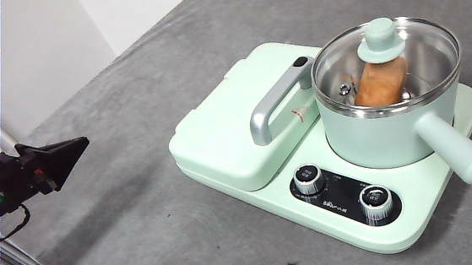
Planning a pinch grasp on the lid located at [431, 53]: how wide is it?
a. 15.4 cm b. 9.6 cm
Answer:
b.
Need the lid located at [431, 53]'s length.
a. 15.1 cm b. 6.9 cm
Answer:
a.
